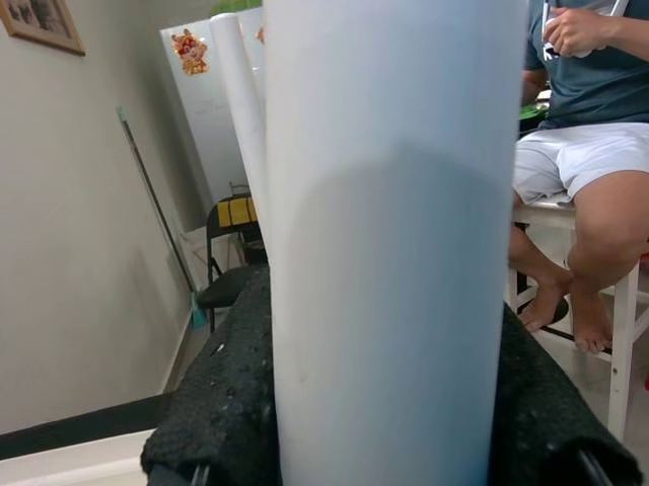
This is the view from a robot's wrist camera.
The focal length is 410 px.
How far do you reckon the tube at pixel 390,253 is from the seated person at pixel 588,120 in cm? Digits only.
117.3
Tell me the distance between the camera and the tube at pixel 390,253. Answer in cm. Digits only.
5.9
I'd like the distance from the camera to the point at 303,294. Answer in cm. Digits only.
6.0
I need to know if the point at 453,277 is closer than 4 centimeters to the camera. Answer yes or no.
no
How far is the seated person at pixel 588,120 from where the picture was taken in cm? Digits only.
99.7
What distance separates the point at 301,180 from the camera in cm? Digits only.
6.3
